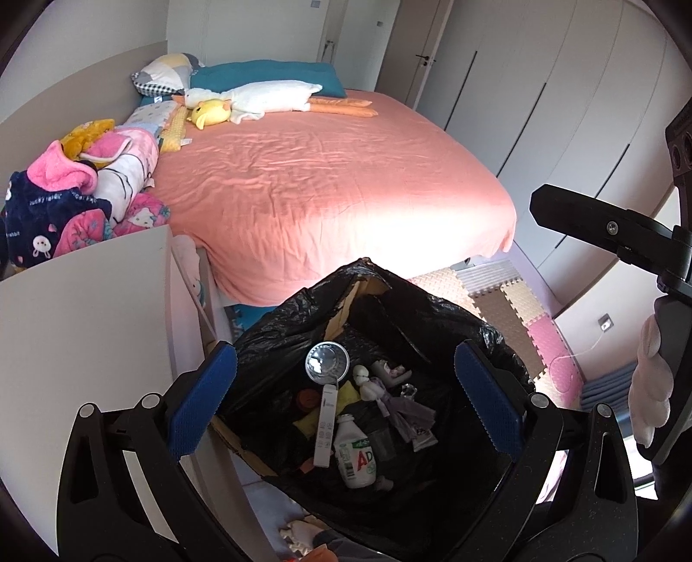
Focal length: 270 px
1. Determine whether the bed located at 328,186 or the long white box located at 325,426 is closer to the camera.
Pretty sure it's the long white box.
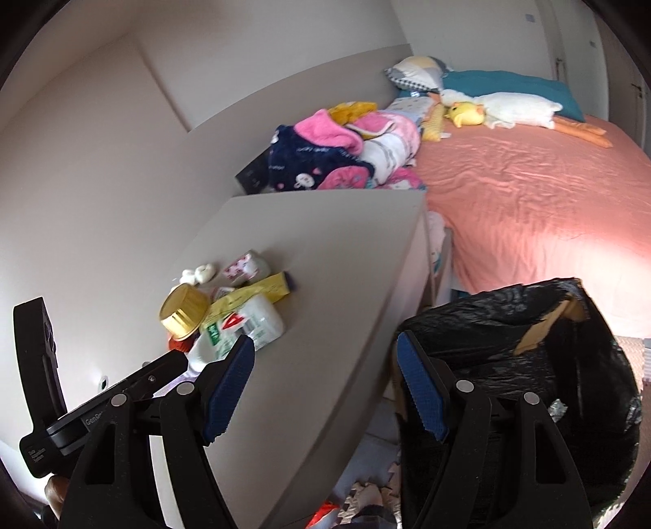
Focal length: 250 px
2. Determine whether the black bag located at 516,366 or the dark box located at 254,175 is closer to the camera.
Pretty sure it's the black bag.
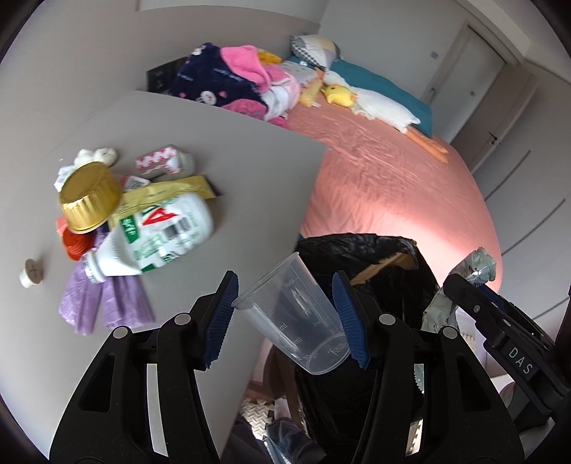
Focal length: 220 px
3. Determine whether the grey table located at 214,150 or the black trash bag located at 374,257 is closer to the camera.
Pretty sure it's the grey table.
